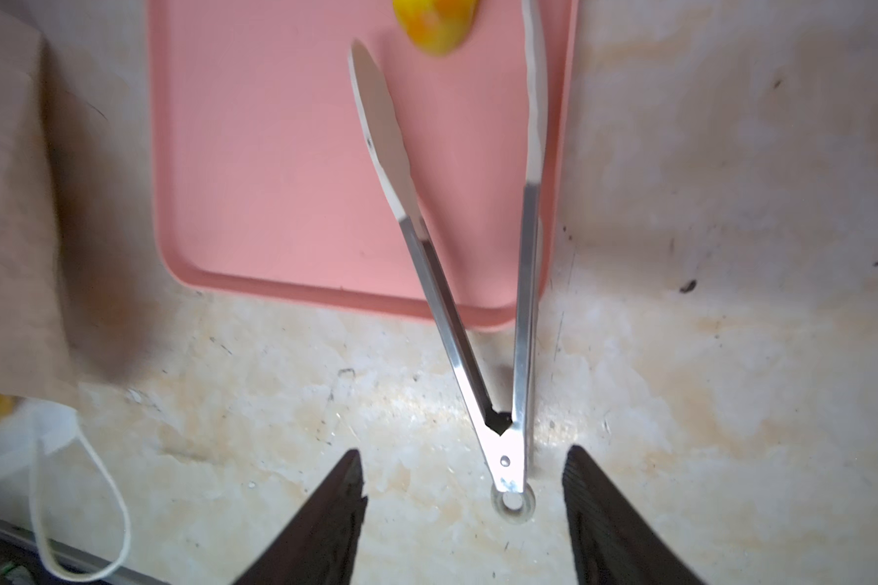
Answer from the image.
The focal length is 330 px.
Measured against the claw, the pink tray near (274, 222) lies left.
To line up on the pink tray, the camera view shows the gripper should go up.
